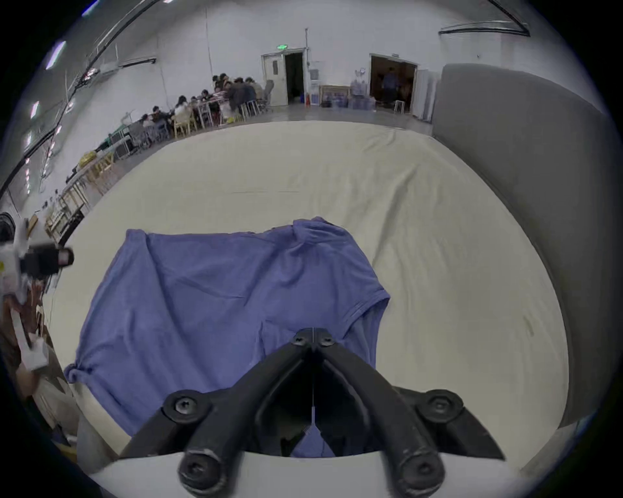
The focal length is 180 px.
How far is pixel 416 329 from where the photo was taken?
196 mm

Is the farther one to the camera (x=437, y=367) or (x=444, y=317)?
(x=444, y=317)

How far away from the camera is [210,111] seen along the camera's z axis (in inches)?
138.00

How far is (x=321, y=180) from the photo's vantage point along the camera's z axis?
0.42 meters

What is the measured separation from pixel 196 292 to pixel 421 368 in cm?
31.9

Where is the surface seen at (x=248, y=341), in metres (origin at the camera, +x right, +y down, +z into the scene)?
(-0.075, 0.110, 0.194)

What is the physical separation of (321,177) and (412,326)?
37.9 cm

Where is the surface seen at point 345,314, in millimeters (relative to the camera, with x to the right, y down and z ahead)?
(41, 79, 211)

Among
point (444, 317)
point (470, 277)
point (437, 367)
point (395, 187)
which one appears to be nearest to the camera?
point (437, 367)

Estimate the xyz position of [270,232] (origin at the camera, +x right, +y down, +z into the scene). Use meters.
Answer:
(-0.068, -0.028, 0.298)

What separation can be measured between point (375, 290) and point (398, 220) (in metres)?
0.17

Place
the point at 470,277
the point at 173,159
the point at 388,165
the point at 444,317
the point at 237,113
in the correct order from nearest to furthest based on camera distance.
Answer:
the point at 444,317, the point at 470,277, the point at 388,165, the point at 173,159, the point at 237,113

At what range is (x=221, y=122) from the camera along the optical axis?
11.836 feet

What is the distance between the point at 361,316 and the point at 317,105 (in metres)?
6.71

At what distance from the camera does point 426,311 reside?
0.21 metres

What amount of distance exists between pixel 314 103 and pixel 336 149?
6.20 metres

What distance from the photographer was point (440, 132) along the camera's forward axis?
28.91 inches

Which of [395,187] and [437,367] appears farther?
[395,187]

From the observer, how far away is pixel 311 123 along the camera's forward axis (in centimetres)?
87.4

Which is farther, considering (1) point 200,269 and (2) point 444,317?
(1) point 200,269

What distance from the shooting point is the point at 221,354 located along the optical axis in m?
0.18

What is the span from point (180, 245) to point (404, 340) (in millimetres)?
394

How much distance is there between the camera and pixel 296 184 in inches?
16.31
